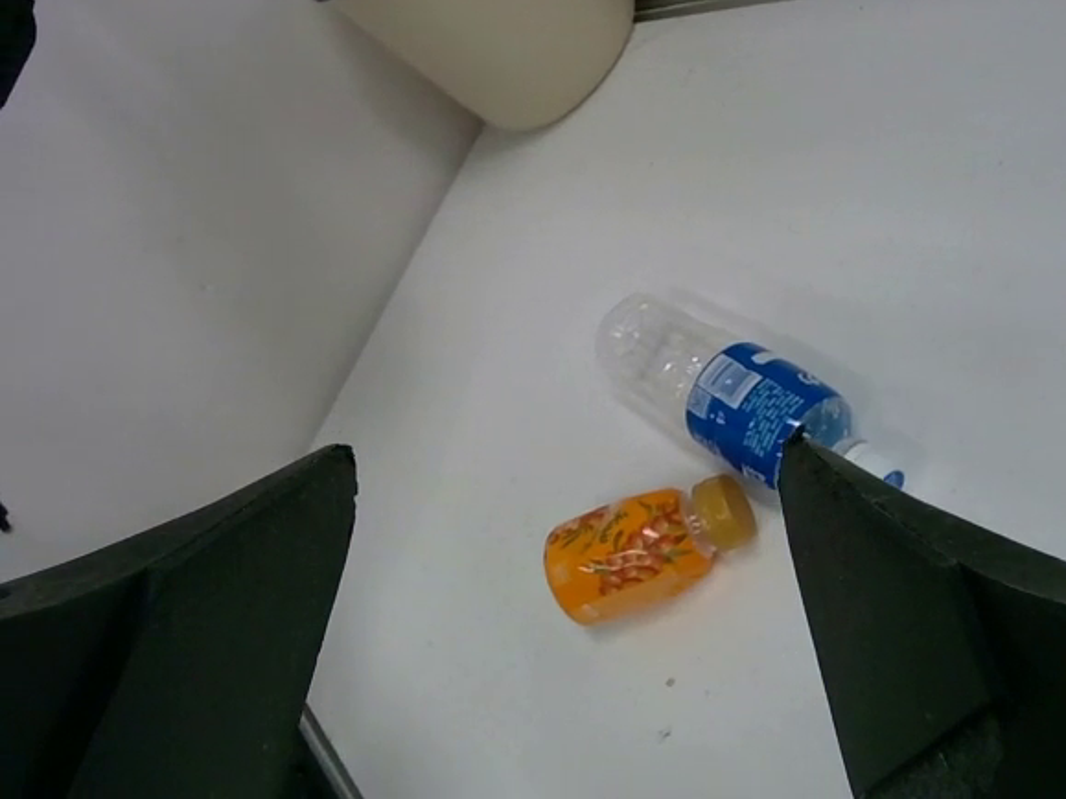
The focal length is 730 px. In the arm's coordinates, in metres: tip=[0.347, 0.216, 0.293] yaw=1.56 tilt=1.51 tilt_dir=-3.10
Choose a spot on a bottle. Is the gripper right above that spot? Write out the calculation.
Bottle: pixel (636, 551)
Where the gripper would land: (951, 678)
Gap right in the image ~ -0.129 m
Gap up in the image ~ 0.074 m
Image right, in the arm's axes = (cos(yaw), sin(yaw)) = (cos(1.56), sin(1.56)) = (0.011, 1.000)
Image up, in the arm's axes = (-sin(yaw), cos(yaw)) = (-1.000, 0.011)
Move = gap right * image right + gap up * image up = -0.129 * (0.011, 1.000) + 0.074 * (-1.000, 0.011) = (-0.075, -0.128) m
Goal = tip + move = (0.347, 0.216) + (-0.075, -0.128) = (0.272, 0.088) m
Length of the move = sqrt((-0.075)**2 + (-0.128)**2) = 0.148 m
Lined up (within 0.02 m)? 0.148 >= 0.02, so no
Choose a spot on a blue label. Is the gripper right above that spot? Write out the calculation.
Blue label: pixel (750, 398)
Where the gripper would land: (951, 678)
Gap right in the image ~ -0.045 m
Gap up in the image ~ 0.132 m
Image right, in the arm's axes = (cos(yaw), sin(yaw)) = (cos(1.56), sin(1.56)) = (0.011, 1.000)
Image up, in the arm's axes = (-sin(yaw), cos(yaw)) = (-1.000, 0.011)
Move = gap right * image right + gap up * image up = -0.045 * (0.011, 1.000) + 0.132 * (-1.000, 0.011) = (-0.132, -0.044) m
Goal = tip + move = (0.347, 0.216) + (-0.132, -0.044) = (0.215, 0.172) m
Length of the move = sqrt((-0.132)**2 + (-0.044)**2) = 0.139 m
Lined up (within 0.02 m)? 0.139 >= 0.02, so no
